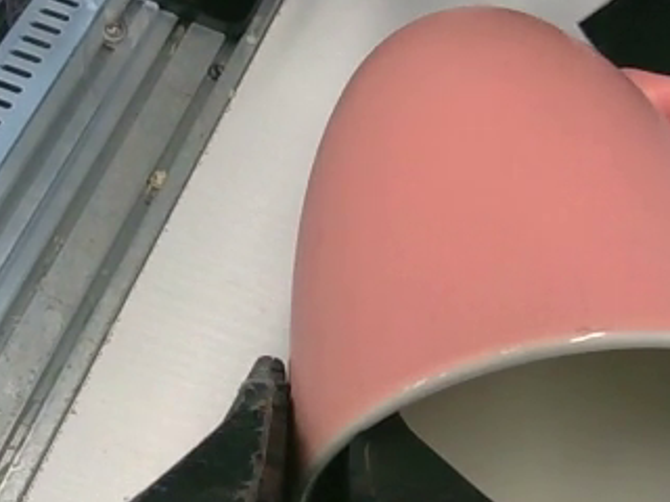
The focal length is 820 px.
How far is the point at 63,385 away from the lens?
378 mm

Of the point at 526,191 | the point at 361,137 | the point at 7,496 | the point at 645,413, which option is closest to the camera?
the point at 526,191

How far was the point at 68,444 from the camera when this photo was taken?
36.5cm

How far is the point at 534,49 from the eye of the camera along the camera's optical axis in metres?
0.140

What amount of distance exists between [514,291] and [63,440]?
1.034 feet

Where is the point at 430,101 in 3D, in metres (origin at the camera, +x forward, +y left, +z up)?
(0.131, -0.015, 0.024)

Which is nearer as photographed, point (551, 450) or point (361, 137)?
point (361, 137)

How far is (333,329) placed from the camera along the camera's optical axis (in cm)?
11.2

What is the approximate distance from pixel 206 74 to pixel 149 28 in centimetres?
4.4

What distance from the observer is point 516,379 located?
7.20 inches

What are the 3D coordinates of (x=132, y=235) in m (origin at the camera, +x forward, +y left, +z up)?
(0.416, 0.103, 0.008)

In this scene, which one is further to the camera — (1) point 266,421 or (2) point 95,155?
(2) point 95,155

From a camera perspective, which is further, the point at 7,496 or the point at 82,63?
the point at 82,63

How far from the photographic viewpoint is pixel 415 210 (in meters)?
0.115

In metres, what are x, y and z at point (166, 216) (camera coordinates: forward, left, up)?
(0.423, 0.087, 0.018)

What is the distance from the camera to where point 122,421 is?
373 millimetres

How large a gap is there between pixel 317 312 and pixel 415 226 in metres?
0.019

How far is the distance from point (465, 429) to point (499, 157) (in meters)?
0.081

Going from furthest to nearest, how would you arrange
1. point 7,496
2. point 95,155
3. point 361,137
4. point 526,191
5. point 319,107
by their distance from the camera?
point 319,107 > point 95,155 > point 7,496 > point 361,137 > point 526,191

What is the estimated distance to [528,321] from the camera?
0.310 feet

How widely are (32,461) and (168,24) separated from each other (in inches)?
10.10

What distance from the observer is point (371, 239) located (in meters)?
0.116
